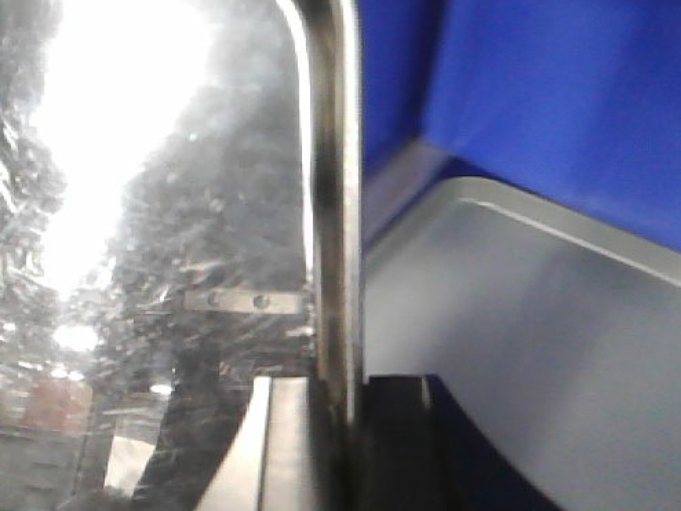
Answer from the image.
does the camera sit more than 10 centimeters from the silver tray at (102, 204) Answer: yes
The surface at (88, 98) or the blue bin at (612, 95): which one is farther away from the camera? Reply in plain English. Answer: the blue bin at (612, 95)
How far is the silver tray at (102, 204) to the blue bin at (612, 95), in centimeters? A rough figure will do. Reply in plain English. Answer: Somewhere around 34 centimeters.
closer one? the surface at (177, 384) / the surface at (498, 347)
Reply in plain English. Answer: The surface at (177, 384) is closer to the camera.
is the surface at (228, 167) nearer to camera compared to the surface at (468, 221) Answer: yes
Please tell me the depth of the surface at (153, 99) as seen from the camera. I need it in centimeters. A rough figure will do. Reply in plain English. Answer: About 13 centimeters from the camera.
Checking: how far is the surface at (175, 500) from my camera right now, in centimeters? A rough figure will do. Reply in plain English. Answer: It's roughly 14 centimeters from the lens.
